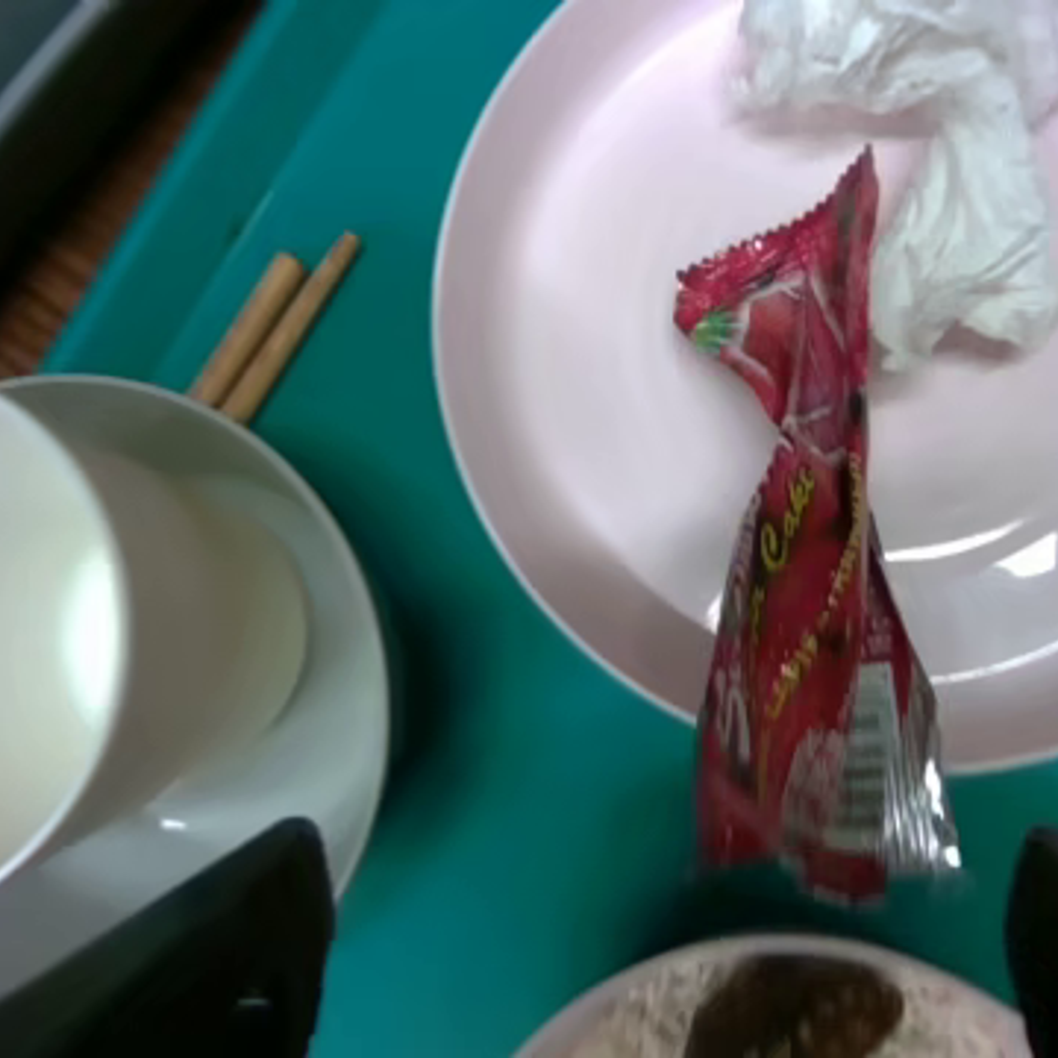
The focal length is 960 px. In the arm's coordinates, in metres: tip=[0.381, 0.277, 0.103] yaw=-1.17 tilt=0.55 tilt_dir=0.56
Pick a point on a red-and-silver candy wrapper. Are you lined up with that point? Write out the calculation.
Red-and-silver candy wrapper: at (821, 739)
Going straight down, the gripper lands at: (696, 795)
Error right in the picture ≈ 0.019 m
Error up in the picture ≈ 0.008 m
Picture right, in the arm's axes = (cos(yaw), sin(yaw)) = (cos(-1.17), sin(-1.17)) = (0.390, -0.921)
Picture up, in the arm's axes = (-sin(yaw), cos(yaw)) = (0.921, 0.390)
Move = error right * picture right + error up * picture up = 0.019 * (0.390, -0.921) + 0.008 * (0.921, 0.390) = (0.015, -0.014) m
Goal = tip + move = (0.381, 0.277) + (0.015, -0.014) = (0.396, 0.263) m
Length of the move = sqrt(0.015^2 + (-0.014)^2) = 0.021 m
Lined up (within 0.02 m)? 0.021 >= 0.02, so no
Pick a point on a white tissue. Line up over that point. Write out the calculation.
White tissue: at (977, 60)
Going straight down, the gripper lands at: (696, 795)
Error right in the picture ≈ 0.054 m
Error up in the picture ≈ 0.141 m
Picture right, in the arm's axes = (cos(yaw), sin(yaw)) = (cos(-1.17), sin(-1.17)) = (0.390, -0.921)
Picture up, in the arm's axes = (-sin(yaw), cos(yaw)) = (0.921, 0.390)
Move = error right * picture right + error up * picture up = 0.054 * (0.390, -0.921) + 0.141 * (0.921, 0.390) = (0.151, 0.005) m
Goal = tip + move = (0.381, 0.277) + (0.151, 0.005) = (0.532, 0.282) m
Length of the move = sqrt(0.151^2 + 0.005^2) = 0.151 m
Lined up before moving (within 0.02 m)? 0.151 >= 0.02, so no
